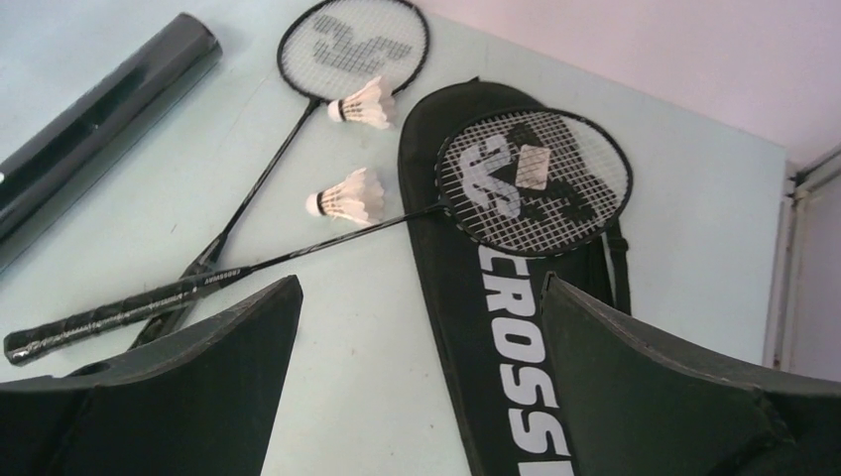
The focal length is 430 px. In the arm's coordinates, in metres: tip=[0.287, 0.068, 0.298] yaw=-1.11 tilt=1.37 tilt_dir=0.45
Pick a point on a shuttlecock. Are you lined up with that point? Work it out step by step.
Shuttlecock: pixel (348, 200)
Where the gripper would land if it went straight down: (405, 394)
Error right in the image ≈ -0.064 m
Error up in the image ≈ 0.185 m
Image right, in the arm's axes = (cos(yaw), sin(yaw)) = (cos(-1.11), sin(-1.11)) = (0.445, -0.896)
Image up, in the arm's axes = (-sin(yaw), cos(yaw)) = (0.896, 0.445)
Move = error right * image right + error up * image up = -0.064 * (0.445, -0.896) + 0.185 * (0.896, 0.445) = (0.137, 0.140) m
Goal = tip + move = (0.287, 0.068) + (0.137, 0.140) = (0.424, 0.208) m
Distance to move = sqrt(0.137^2 + 0.140^2) = 0.196 m
Lined up (within 0.02 m)? 0.196 >= 0.02, so no
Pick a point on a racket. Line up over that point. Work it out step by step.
Racket: pixel (533, 168)
Where the gripper would land if it went straight down: (405, 394)
Error right in the image ≈ 0.147 m
Error up in the image ≈ 0.256 m
Image right, in the arm's axes = (cos(yaw), sin(yaw)) = (cos(-1.11), sin(-1.11)) = (0.445, -0.896)
Image up, in the arm's axes = (-sin(yaw), cos(yaw)) = (0.896, 0.445)
Move = error right * image right + error up * image up = 0.147 * (0.445, -0.896) + 0.256 * (0.896, 0.445) = (0.295, -0.018) m
Goal = tip + move = (0.287, 0.068) + (0.295, -0.018) = (0.582, 0.050) m
Distance to move = sqrt(0.295^2 + (-0.018)^2) = 0.296 m
Lined up before the move (within 0.02 m)? 0.296 >= 0.02, so no
